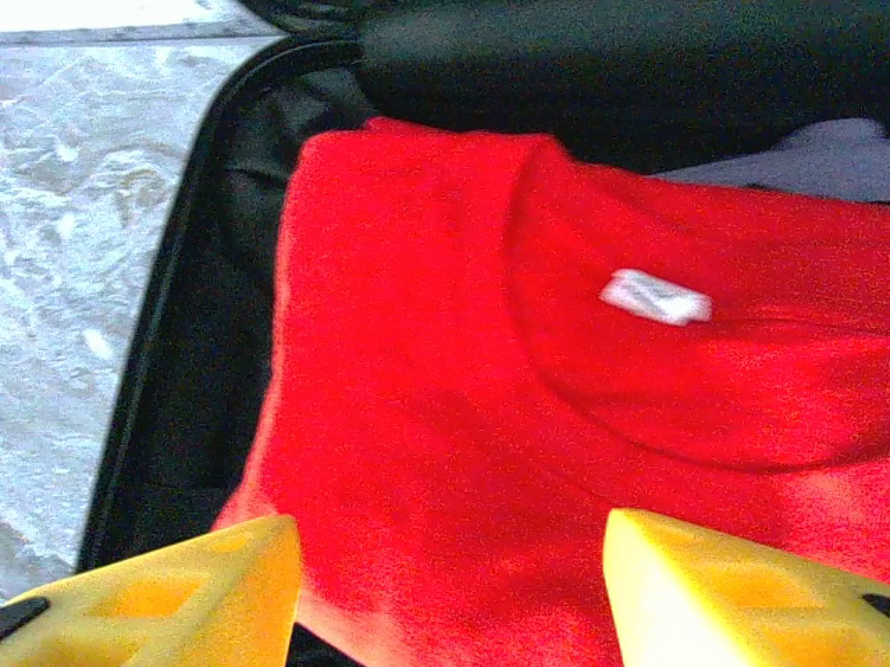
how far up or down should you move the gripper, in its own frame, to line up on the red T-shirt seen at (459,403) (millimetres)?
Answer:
down 26
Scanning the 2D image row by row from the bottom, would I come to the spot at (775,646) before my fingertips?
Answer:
yes
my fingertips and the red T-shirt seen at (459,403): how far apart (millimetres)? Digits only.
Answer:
88
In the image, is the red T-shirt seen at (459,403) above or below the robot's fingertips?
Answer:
above
